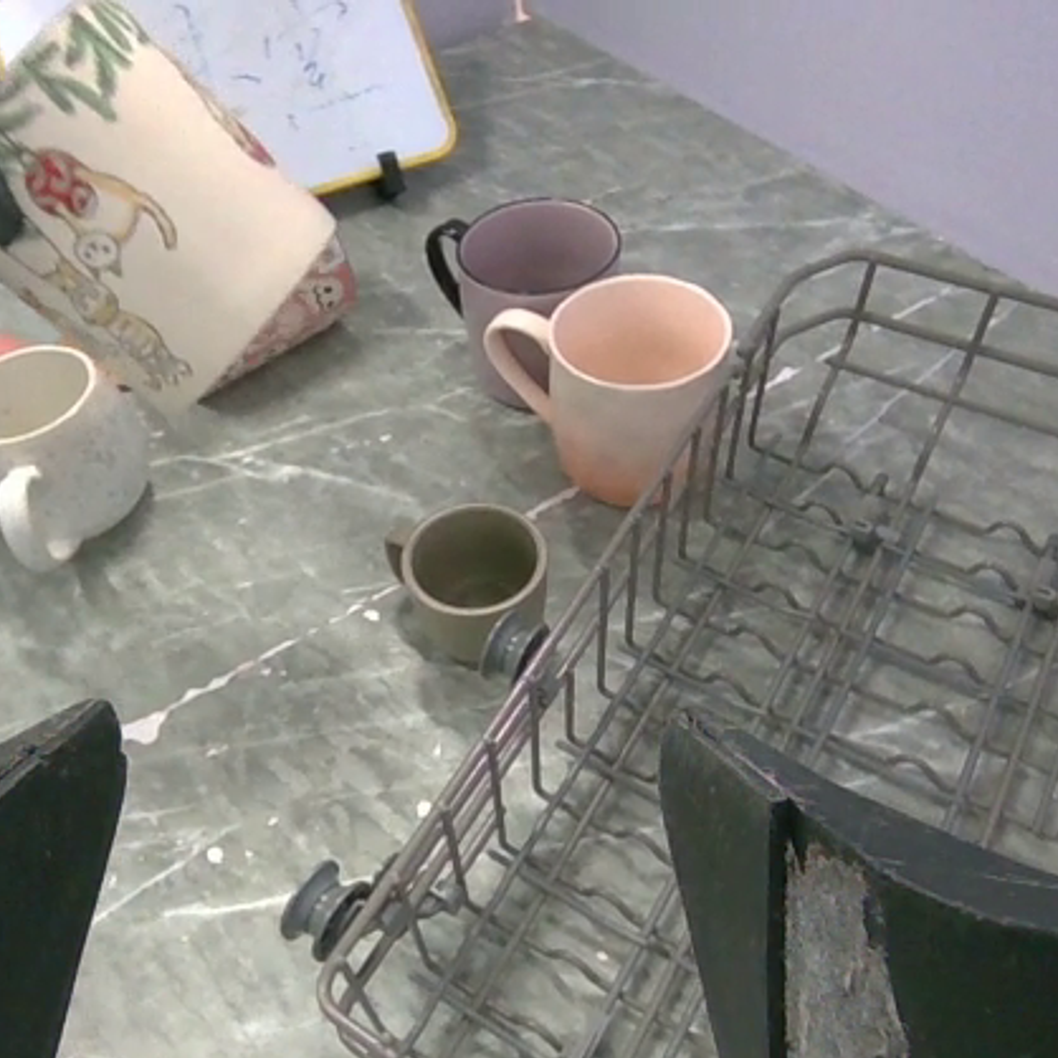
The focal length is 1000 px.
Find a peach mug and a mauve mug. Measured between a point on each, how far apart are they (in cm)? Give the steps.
Peach mug: at (639, 342), depth ≈ 51.6 cm
Mauve mug: at (525, 254), depth ≈ 58.2 cm
Gap in the image plane ≈ 8.7 cm
Depth gap = 58.2 − 51.6 = 6.6 cm
Distance = √(gap in the image plane² + depth gap²) = √(8.7² + 6.6²) = 10.9 cm
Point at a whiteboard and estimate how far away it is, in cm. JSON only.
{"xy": [335, 87], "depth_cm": 71.9}
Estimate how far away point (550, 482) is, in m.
0.550
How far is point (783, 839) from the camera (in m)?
0.099
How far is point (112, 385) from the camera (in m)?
0.533
